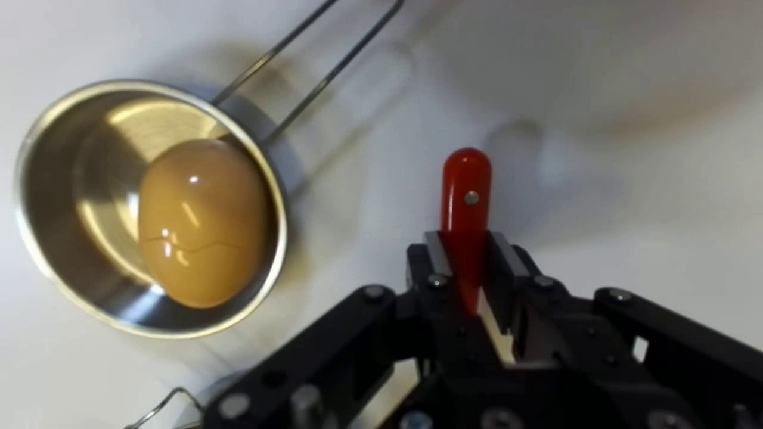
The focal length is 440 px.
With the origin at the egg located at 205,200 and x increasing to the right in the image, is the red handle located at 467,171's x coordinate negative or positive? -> positive
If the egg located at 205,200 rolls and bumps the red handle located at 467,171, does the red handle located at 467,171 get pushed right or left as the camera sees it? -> right
